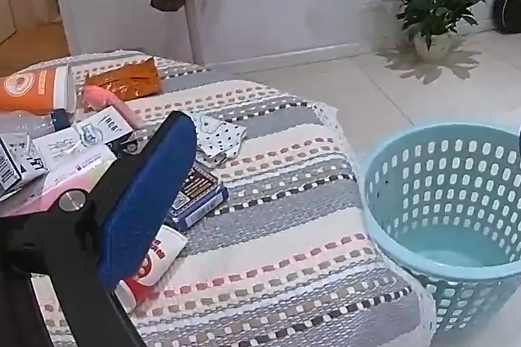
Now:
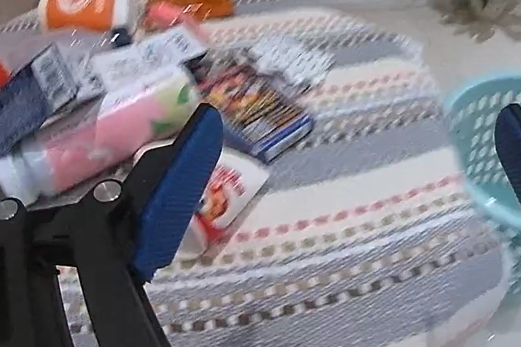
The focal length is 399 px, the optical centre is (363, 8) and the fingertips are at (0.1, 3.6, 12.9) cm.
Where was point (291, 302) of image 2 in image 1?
out of view
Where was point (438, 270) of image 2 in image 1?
[339, 318]
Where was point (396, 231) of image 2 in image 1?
[301, 285]
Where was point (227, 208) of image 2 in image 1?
[150, 269]
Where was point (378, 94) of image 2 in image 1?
[290, 160]
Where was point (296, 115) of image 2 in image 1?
[211, 185]
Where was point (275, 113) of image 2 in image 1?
[193, 184]
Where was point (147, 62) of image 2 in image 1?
[84, 142]
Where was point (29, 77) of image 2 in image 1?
out of view
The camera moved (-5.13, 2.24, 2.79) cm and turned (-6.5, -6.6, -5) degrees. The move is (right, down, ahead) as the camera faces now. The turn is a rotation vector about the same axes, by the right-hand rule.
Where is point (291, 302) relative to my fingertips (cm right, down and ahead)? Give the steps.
Same point in image 1: out of view, so can't triangulate
Depth by eye ≈ 16.8 cm
Right of the camera ≈ -3.9 cm
Down from the camera ≈ 15.8 cm
From the fingertips = (right, down, depth) − fingertips = (-3.9, 15.8, 16.8) − (0.1, 3.6, 12.9) = (-4.0, 12.2, 3.9) cm
Between the fingers? no
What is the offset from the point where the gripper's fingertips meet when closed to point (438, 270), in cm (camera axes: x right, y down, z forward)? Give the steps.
Same point in image 1: (339, 318)
Lens distortion: too large to triangulate
Depth by eye ≈ 19.4 cm
Right of the camera ≈ 4.4 cm
Down from the camera ≈ 15.4 cm
From the fingertips = (right, down, depth) − fingertips = (4.4, 15.4, 19.4) − (0.1, 3.6, 12.9) = (4.3, 11.8, 6.5) cm
Between the fingers? no
